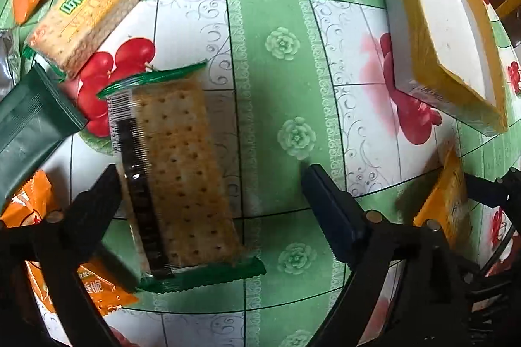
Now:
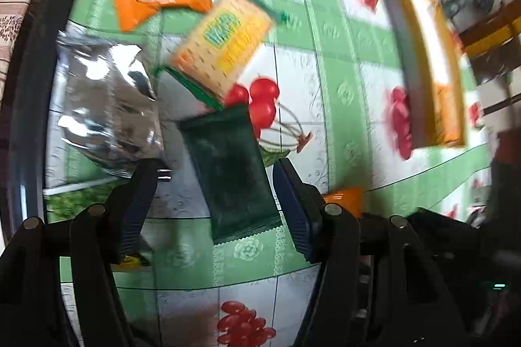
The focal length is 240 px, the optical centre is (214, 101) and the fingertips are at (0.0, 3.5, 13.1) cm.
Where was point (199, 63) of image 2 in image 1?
[48, 35]
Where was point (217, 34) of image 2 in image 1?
[71, 2]
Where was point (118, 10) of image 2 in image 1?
[14, 7]
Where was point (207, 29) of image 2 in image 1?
[65, 0]
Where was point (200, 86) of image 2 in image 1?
[48, 58]
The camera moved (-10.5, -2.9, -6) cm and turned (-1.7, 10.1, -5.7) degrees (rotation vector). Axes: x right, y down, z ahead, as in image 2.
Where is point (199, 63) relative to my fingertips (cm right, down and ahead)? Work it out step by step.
Match in image 1: (48, 35)
Lens distortion: too large to triangulate
Depth by eye ~ 15.6 cm
Right of the camera = (x - centre x) * depth / focal length = (199 - 214) * 15.6 / 240 = -1.0 cm
Down from the camera = (y - centre y) * depth / focal length = (63 - 101) * 15.6 / 240 = -2.5 cm
Offset = (right, down, depth) - fingertips = (-1.0, -2.5, 15.6) - (0.0, 3.5, 13.1) = (-1.0, -6.0, 2.5) cm
Would closing now pinch that exact spot? no
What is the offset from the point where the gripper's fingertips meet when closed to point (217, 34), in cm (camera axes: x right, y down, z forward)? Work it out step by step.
Match in image 1: (71, 2)
Lens distortion: too large to triangulate
Depth by eye ~ 16.4 cm
Right of the camera = (x - centre x) * depth / focal length = (217 - 214) * 16.4 / 240 = 0.2 cm
Down from the camera = (y - centre y) * depth / focal length = (34 - 101) * 16.4 / 240 = -4.6 cm
Offset = (right, down, depth) - fingertips = (0.2, -4.6, 16.4) - (0.0, 3.5, 13.1) = (0.2, -8.1, 3.3) cm
Would closing now pinch that exact spot? no
